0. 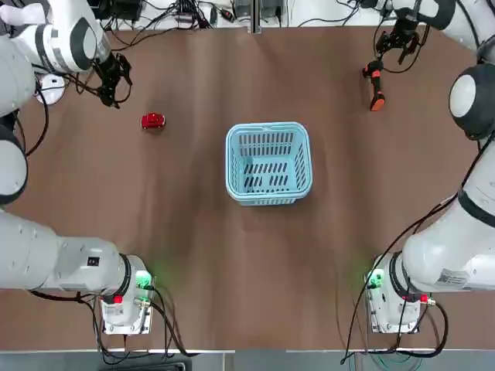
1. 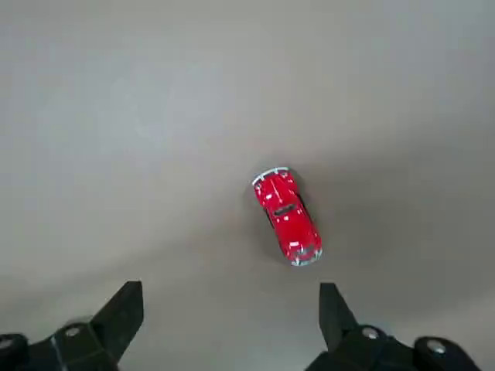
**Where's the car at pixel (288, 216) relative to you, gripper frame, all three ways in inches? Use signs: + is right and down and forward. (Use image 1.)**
[1.9, -0.1, 6.5]

